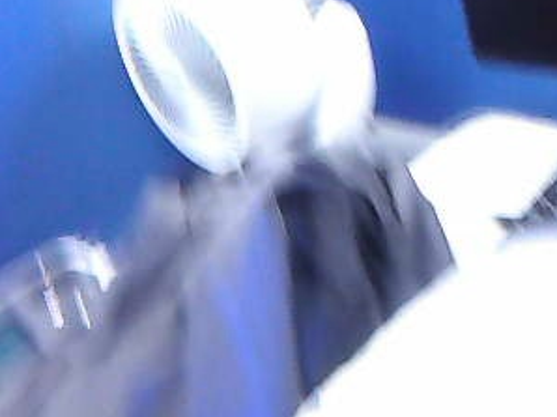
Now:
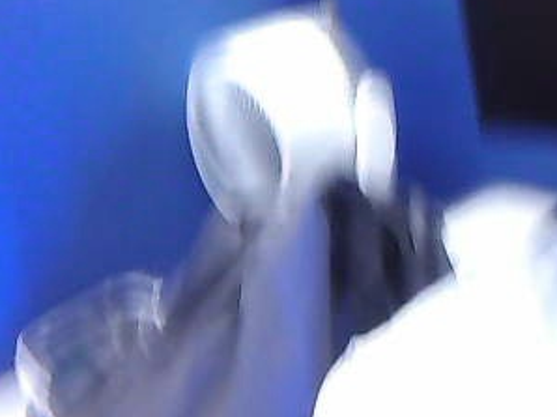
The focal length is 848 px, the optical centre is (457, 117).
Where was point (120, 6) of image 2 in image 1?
out of view
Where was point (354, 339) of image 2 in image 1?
[328, 360]
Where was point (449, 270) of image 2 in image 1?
[443, 249]
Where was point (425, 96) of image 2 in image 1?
[406, 3]
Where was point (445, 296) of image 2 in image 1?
[441, 306]
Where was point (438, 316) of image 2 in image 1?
[432, 338]
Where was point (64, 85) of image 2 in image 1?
out of view
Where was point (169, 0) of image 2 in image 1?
out of view
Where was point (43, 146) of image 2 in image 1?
out of view
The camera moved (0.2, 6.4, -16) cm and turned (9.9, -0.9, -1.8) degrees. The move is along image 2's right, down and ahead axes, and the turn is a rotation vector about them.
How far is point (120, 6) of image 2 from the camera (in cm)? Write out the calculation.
Same point in image 1: out of view, so can't triangulate
Depth by eye: about 97.0 cm
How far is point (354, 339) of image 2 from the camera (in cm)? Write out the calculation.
Same point in image 1: (328, 360)
Lens distortion: small
With the camera's turn undone = (328, 360) rotated by (-9.9, 0.9, 1.8) degrees = (323, 523)
Disparity in y = 523 - 339 = 184 px
Pixels from centre = 523 - 117 = 406 px
Depth = (focal length * move down - pixels from centre * move ahead) / disparity = (848 * 6.4 - 406 * (-16)) / 184 = (5427.2 - (-6496)) / 184 = 11923.2 / 184 = 64.8 cm
